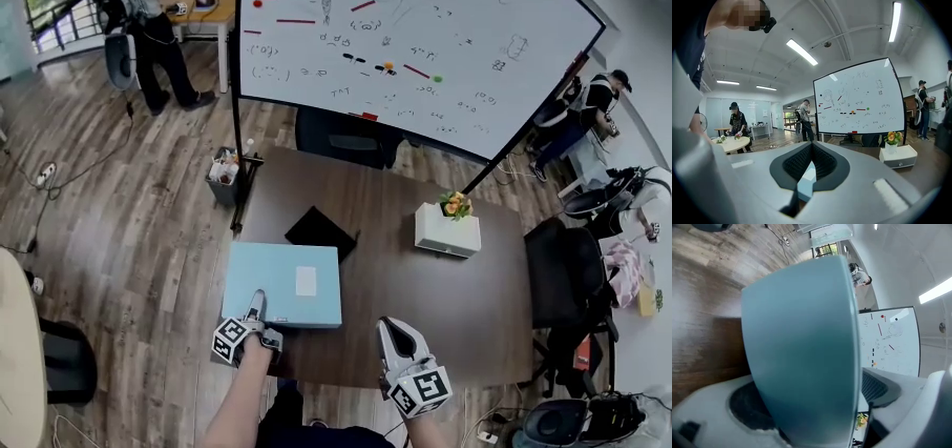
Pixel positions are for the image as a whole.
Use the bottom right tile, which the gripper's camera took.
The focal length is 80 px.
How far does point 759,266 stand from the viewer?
2.285ft

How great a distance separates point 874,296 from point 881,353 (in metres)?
2.956

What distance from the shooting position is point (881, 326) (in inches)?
26.55

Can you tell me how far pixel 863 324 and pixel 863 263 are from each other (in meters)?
3.878

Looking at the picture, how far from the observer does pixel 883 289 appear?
213.1 centimetres

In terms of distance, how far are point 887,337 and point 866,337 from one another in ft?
0.782

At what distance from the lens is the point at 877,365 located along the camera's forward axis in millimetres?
679

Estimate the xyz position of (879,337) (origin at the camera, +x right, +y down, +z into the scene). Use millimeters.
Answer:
(695, 30, 682)

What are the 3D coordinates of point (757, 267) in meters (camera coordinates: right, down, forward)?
(-0.673, -0.808, 0.682)

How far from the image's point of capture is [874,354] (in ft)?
2.300

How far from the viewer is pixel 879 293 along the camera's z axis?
7.253 feet

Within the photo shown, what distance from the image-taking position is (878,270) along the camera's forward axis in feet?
6.906

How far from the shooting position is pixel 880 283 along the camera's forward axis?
2159 mm

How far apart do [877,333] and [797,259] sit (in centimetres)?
244.0

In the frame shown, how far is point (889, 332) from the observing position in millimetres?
633

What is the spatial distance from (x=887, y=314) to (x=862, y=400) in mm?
1034

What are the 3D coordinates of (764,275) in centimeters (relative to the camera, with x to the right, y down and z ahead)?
(-62.0, -76.4, 79.3)
